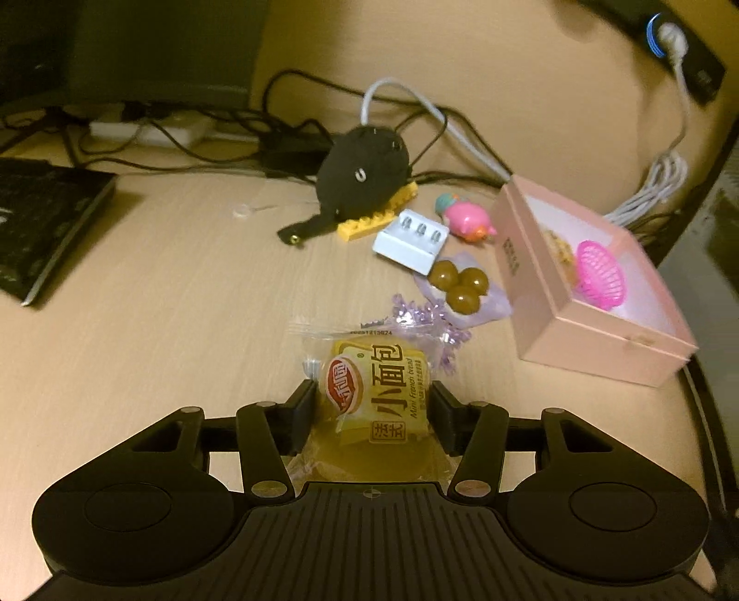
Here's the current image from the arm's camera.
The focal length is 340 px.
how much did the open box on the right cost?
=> i can't tell what the box cost from a photo.
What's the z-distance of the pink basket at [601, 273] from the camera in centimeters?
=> 31.0
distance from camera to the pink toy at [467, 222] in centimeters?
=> 30.5
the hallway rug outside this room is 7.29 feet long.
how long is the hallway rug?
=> the hallway rug is 7.29 feet long.
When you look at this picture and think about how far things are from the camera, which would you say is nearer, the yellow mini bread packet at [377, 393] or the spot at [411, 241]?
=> yellow mini bread packet
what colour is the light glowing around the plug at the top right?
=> the light around the plug is blue.
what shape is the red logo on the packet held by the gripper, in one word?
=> oval
